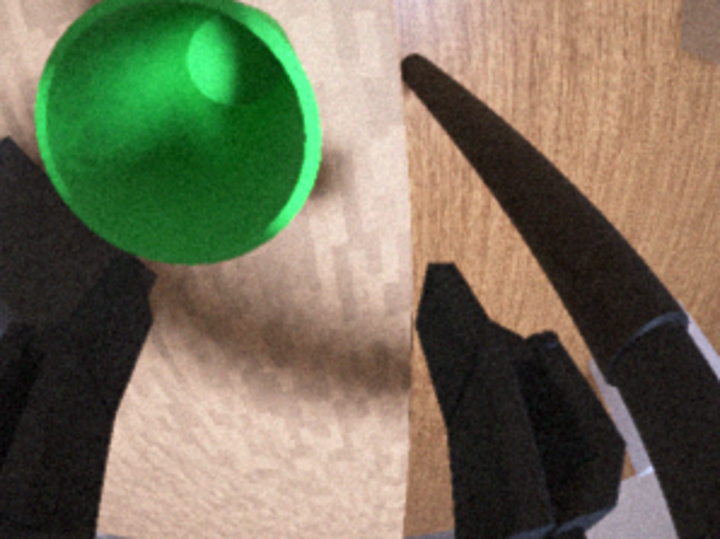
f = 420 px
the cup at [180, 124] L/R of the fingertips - left
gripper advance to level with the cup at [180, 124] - 51mm
